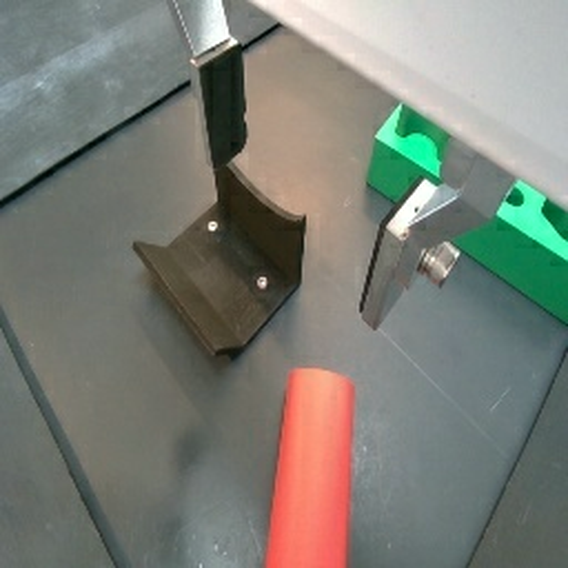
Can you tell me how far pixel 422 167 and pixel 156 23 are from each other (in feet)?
1.224

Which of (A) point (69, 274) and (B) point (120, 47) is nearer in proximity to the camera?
(A) point (69, 274)

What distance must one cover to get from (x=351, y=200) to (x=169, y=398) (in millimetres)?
249

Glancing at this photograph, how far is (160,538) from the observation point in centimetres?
25.2

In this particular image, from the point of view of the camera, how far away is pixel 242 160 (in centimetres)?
42.3

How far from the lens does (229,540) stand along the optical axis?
25.2cm

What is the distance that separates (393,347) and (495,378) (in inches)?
3.53

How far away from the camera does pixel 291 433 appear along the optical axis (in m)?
0.255

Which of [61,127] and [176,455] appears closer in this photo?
[176,455]

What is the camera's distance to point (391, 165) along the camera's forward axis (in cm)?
37.1

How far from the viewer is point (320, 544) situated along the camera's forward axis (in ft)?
0.720

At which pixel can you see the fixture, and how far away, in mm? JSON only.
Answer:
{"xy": [222, 278], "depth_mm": 341}

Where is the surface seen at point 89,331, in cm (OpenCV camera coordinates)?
(-17.7, 3.4, 32.4)

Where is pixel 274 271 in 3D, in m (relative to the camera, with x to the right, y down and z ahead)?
(-0.004, -0.009, 0.344)

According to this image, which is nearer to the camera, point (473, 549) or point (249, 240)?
point (473, 549)

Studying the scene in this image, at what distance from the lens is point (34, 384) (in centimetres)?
30.2

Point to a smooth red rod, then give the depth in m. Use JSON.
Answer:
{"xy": [309, 467], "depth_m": 0.239}

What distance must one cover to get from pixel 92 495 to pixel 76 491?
1.3cm

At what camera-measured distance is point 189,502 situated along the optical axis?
0.861 feet
